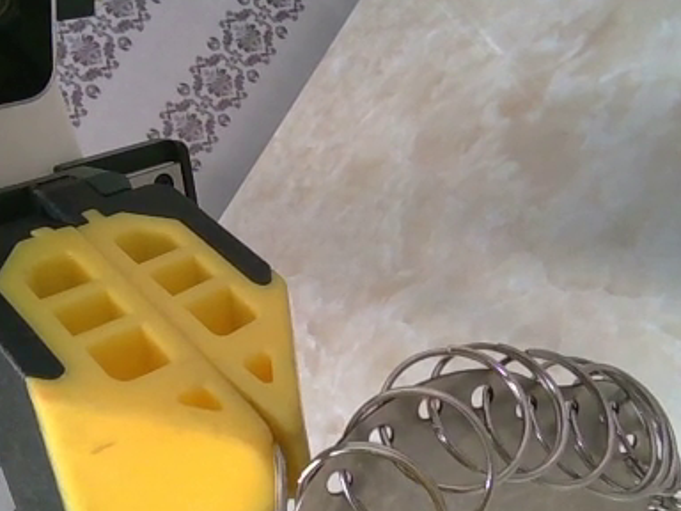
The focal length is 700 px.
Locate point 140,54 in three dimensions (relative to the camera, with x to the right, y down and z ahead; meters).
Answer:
(-0.210, -0.211, 0.727)

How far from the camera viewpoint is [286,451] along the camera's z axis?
10.3cm

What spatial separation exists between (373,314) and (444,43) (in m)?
0.254

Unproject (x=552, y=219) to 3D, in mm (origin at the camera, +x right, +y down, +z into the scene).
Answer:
(111, -19, 383)

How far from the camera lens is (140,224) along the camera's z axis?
13.5 centimetres

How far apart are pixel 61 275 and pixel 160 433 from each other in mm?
42

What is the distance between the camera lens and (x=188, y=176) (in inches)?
7.31

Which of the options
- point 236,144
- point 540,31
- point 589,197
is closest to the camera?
point 589,197

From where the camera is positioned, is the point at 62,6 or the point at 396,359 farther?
the point at 396,359

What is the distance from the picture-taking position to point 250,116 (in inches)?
31.30

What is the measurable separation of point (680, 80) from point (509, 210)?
10.4cm

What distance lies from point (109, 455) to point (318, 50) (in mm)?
770

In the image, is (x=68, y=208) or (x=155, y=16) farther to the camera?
(x=155, y=16)

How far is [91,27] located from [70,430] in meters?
0.688

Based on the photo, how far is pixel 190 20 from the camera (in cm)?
74.6

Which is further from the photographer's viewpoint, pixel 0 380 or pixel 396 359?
pixel 396 359

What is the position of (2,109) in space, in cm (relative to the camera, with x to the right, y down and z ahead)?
(-7.0, -3.0, 14.0)

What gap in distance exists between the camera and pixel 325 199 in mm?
588

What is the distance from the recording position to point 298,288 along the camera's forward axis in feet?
1.776

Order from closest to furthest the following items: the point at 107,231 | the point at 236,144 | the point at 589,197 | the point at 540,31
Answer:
the point at 107,231
the point at 589,197
the point at 540,31
the point at 236,144

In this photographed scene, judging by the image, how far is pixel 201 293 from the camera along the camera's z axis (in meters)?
0.122

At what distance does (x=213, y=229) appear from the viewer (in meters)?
0.139

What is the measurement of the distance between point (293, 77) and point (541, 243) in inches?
19.81
